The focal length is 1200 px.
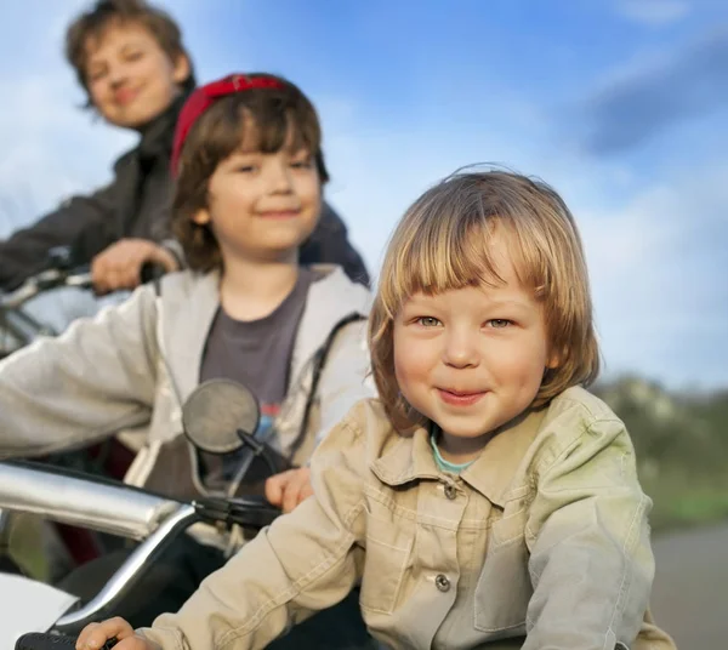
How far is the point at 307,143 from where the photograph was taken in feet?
10.9

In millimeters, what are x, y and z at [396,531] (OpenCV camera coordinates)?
(56, 360, 2094)

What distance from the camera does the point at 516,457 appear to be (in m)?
2.07

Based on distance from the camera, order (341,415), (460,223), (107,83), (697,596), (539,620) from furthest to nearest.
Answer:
(697,596) → (107,83) → (341,415) → (460,223) → (539,620)

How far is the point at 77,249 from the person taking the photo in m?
4.20

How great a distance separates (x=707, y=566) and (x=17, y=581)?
474cm

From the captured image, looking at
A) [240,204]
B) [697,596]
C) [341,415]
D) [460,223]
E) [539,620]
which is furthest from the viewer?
[697,596]

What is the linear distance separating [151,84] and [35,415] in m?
1.84

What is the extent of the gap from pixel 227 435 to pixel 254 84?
3.92 ft

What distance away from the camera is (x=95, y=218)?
4227 millimetres

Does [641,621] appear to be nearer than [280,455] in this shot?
Yes

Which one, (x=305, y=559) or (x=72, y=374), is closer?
(x=305, y=559)

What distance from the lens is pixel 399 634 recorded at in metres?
2.06

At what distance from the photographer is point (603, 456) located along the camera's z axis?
1.91 metres

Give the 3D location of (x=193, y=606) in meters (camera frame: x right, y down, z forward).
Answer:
(-0.29, 0.48, 2.04)

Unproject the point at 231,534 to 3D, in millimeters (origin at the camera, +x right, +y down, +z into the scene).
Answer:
(-290, 456, 2621)

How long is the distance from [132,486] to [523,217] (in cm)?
92

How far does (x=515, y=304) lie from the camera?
6.43 feet

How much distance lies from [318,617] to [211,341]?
3.37ft

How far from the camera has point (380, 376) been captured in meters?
2.28

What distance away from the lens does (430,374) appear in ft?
6.59

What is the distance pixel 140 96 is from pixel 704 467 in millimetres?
5543

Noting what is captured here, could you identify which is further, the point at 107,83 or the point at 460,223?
the point at 107,83
